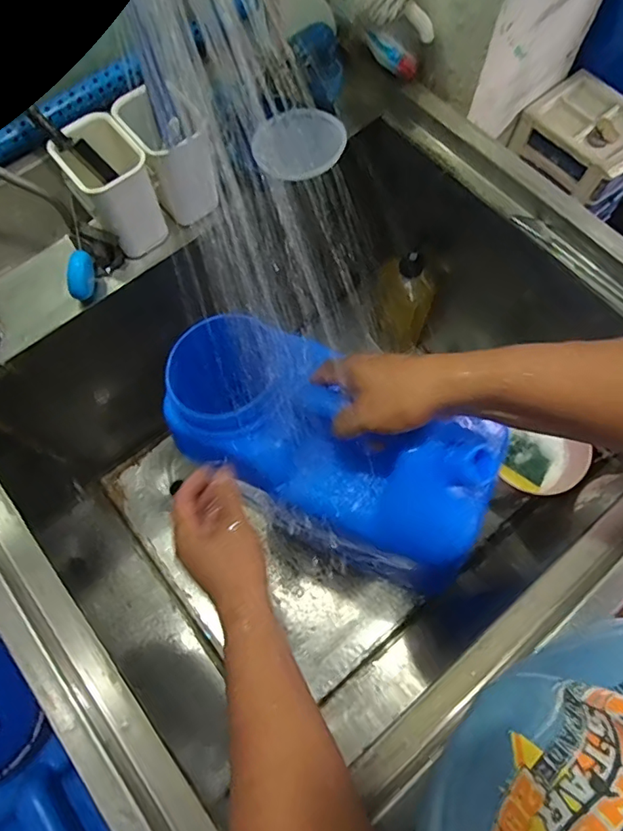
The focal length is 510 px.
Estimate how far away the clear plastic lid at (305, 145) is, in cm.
59.4
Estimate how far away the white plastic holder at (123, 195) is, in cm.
54.4
